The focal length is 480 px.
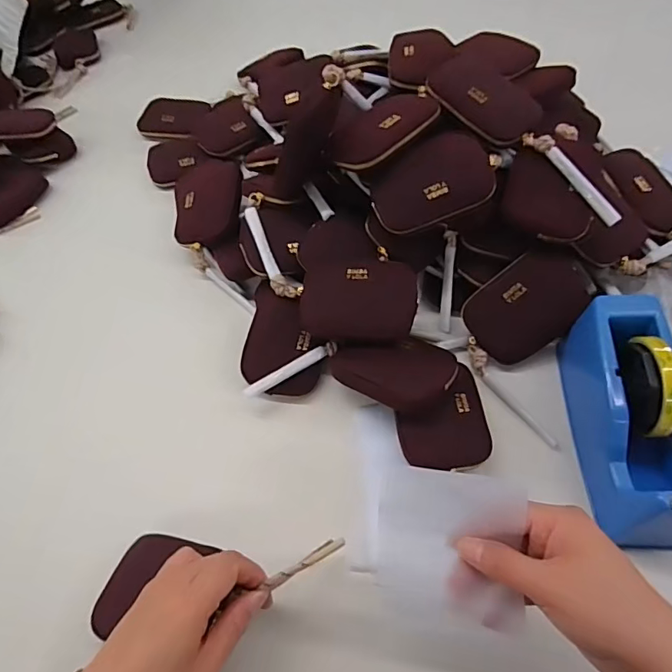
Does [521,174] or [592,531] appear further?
[521,174]

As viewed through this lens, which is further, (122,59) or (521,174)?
(122,59)

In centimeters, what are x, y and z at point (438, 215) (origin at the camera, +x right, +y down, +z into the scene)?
(10.1, -11.8, 47.1)

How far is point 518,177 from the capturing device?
0.480m

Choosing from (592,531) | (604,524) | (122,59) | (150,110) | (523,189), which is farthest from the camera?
(122,59)

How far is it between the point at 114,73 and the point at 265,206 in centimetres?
63.9

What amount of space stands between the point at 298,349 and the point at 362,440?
0.116 m

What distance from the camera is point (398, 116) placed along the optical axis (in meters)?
0.480

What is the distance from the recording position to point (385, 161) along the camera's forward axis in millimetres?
484

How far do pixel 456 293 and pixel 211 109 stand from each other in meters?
0.542

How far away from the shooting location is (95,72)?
951mm

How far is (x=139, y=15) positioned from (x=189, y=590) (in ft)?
3.945

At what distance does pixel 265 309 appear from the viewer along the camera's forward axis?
518 millimetres

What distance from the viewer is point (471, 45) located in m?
0.601

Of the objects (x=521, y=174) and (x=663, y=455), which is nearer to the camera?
(x=663, y=455)

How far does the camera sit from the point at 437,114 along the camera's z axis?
485mm

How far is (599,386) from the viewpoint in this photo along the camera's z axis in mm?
419

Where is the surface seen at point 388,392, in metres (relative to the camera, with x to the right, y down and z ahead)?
(0.051, 0.053, 0.455)

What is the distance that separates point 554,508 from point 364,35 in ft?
4.055

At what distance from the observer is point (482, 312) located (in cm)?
49.3

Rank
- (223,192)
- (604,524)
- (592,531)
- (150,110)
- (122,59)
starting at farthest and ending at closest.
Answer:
(122,59) → (150,110) → (223,192) → (604,524) → (592,531)

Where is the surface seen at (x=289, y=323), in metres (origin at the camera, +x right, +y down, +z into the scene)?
(-0.049, -0.013, 0.508)

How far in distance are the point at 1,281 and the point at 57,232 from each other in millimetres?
102
